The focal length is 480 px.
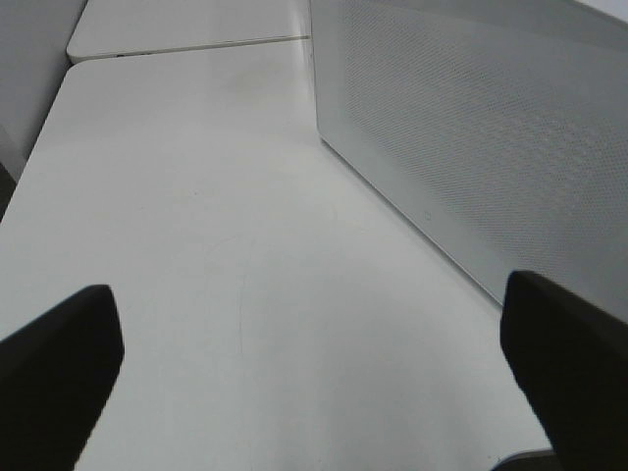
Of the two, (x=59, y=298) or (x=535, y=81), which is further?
(x=59, y=298)

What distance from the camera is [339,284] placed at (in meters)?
0.424

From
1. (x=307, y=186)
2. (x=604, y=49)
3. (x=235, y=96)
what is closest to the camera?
(x=604, y=49)

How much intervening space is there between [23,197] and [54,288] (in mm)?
146

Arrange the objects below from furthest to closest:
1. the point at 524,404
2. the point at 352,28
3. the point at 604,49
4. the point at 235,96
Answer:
the point at 235,96, the point at 352,28, the point at 524,404, the point at 604,49

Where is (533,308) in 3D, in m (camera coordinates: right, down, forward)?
(0.049, 0.021, 0.108)

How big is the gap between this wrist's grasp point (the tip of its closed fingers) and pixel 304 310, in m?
0.292

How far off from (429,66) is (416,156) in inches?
3.29

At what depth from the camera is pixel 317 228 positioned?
0.468 meters

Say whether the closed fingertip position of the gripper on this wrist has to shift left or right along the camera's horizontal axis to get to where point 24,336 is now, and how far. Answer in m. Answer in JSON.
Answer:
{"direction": "left", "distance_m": 0.054}

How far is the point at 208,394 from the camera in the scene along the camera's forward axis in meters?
0.367

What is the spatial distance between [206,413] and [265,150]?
0.292m

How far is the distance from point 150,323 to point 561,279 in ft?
1.045

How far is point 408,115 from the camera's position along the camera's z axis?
15.27 inches

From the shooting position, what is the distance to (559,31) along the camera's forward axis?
0.247 meters

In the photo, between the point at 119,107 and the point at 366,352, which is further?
the point at 119,107

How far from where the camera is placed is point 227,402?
14.25 inches

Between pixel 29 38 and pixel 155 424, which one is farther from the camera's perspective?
pixel 29 38

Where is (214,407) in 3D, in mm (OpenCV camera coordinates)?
(-72, 143, 360)

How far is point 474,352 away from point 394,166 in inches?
6.75

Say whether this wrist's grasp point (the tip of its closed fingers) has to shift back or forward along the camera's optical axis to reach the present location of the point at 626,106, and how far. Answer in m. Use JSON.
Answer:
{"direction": "forward", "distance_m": 0.113}

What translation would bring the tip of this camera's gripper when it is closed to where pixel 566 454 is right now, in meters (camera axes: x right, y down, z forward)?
(0.051, 0.017, -0.022)

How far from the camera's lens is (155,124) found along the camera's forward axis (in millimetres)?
601

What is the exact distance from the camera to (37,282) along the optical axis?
1.485 feet

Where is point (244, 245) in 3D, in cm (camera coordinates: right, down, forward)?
(-6.4, 3.0, 46.1)

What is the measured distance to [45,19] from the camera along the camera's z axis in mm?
689

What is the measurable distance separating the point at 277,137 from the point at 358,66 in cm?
17.1
